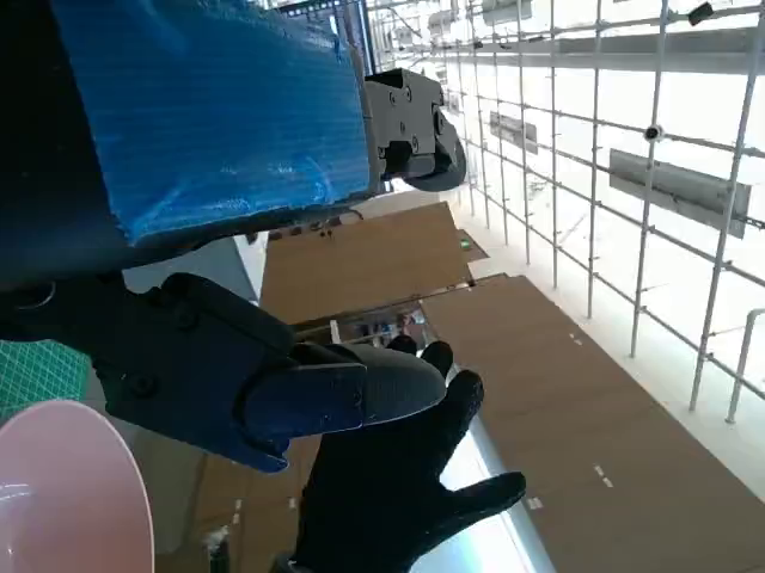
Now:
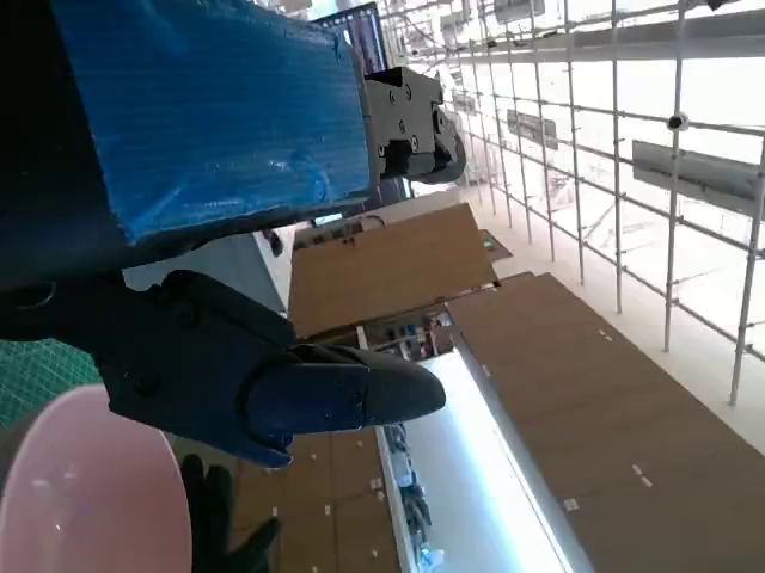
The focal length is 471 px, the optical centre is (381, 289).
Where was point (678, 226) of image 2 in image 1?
[649, 235]
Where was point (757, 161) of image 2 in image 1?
[727, 176]
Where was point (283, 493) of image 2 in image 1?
[248, 486]
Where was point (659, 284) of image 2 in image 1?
[628, 291]
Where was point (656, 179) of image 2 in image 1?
[631, 188]
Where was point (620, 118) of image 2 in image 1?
[600, 126]
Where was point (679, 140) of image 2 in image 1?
[654, 151]
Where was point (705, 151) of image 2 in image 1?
[679, 163]
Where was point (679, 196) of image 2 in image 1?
[652, 206]
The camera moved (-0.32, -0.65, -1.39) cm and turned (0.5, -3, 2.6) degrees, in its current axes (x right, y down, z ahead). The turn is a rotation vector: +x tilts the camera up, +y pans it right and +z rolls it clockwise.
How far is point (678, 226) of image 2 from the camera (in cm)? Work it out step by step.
Same point in image 1: (649, 235)
Lens distortion: small
Corrected for the turn = (649, 235) rotated by (-0.5, 3, -2.6) degrees = (680, 224)
Disparity in x = 680 - 678 = 2 px, too small to triangulate
Estimated depth ≈ 309.9 cm
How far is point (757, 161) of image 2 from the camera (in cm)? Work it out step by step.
Same point in image 1: (727, 176)
Lens distortion: small
Corrected for the turn = (727, 176) rotated by (-0.5, 3, -2.6) degrees = (760, 159)
Disparity in x = 760 - 757 = 3 px, too small to triangulate
Estimated depth ≈ 243.0 cm
